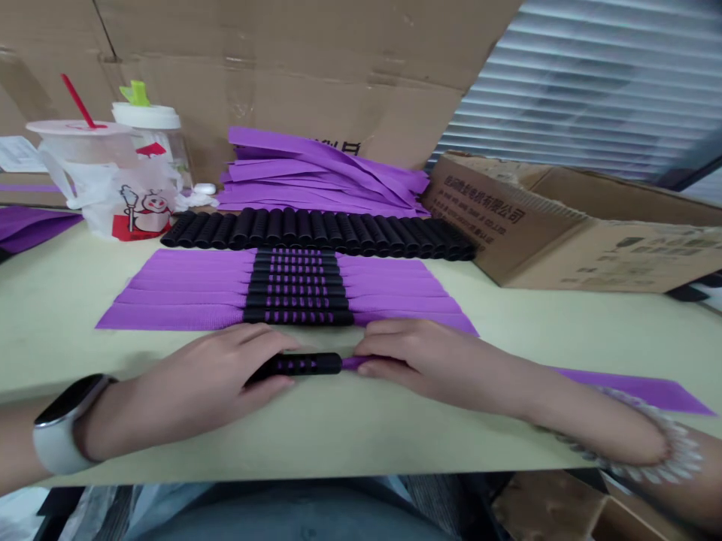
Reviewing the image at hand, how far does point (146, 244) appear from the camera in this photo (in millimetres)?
280

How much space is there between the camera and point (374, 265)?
35.9 cm

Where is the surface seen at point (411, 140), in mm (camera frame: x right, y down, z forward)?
(94, -343, 509)

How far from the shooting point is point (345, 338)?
9.78 inches

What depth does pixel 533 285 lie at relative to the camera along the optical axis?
1.350ft

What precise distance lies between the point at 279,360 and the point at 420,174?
0.563 meters

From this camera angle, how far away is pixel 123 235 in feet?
0.869

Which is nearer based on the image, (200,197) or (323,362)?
(323,362)

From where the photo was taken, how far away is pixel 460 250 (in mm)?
432

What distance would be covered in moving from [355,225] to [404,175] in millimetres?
223

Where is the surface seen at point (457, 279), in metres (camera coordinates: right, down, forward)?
(0.140, 0.017, 0.415)

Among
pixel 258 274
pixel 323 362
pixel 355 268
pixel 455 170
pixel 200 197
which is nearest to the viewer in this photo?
pixel 323 362

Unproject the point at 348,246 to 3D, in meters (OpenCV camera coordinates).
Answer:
(-0.020, -0.048, 0.369)

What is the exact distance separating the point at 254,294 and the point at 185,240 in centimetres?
16.6

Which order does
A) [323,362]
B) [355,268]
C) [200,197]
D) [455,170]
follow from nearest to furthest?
[323,362], [355,268], [200,197], [455,170]

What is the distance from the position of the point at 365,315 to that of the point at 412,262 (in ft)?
0.556

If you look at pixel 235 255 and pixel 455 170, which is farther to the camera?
pixel 455 170

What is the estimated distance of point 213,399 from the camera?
0.132 metres

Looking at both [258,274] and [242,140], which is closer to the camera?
[258,274]

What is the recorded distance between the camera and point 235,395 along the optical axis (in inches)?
5.61

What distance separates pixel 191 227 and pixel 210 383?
0.314m

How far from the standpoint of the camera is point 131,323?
18.4cm

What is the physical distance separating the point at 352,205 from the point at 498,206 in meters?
0.237
